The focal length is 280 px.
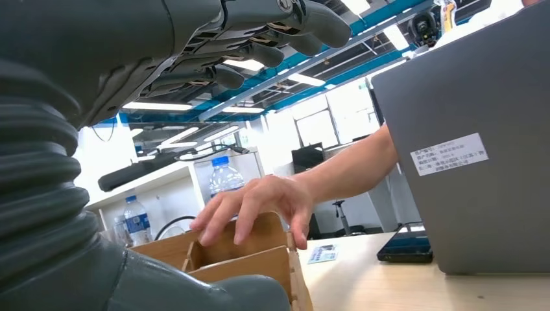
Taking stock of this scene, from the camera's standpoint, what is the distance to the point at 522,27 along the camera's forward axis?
0.22 metres

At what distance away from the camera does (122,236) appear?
0.88 metres

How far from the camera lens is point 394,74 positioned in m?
0.27
